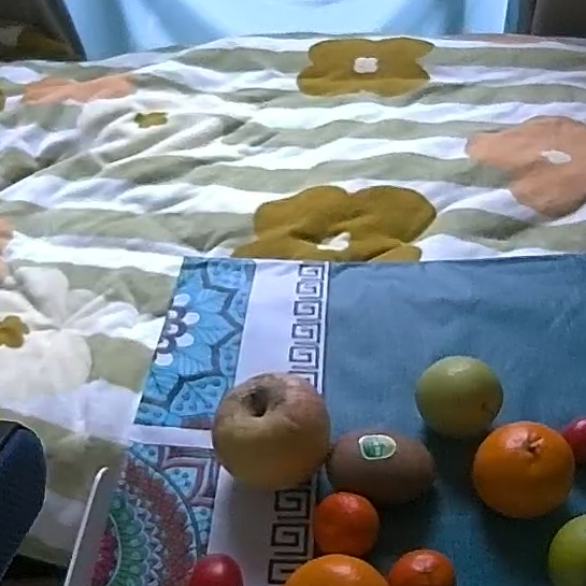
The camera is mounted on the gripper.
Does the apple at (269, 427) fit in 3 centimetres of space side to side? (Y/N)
N
